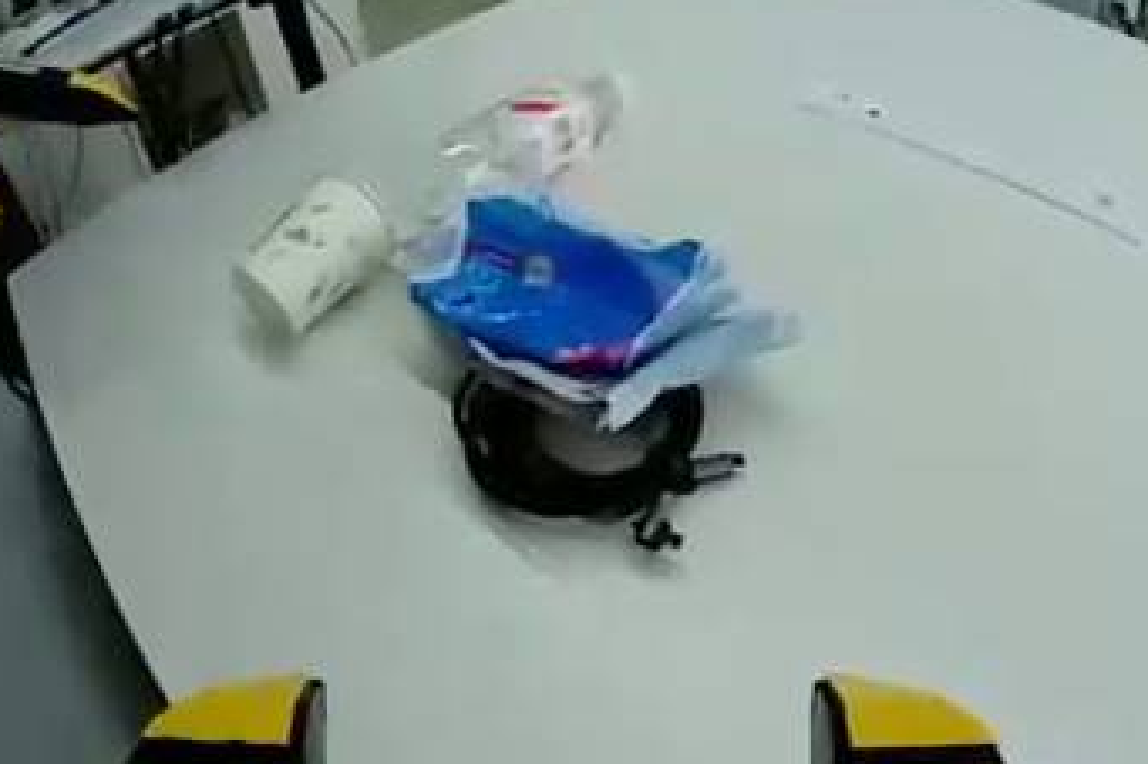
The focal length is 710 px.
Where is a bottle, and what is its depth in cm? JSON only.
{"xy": [543, 129], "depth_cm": 43.6}
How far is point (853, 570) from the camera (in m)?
0.25
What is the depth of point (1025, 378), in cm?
29.8
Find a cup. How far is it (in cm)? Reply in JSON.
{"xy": [314, 254], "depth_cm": 36.6}
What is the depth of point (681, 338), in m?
0.28
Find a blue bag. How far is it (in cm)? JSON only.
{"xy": [567, 291], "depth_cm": 32.3}
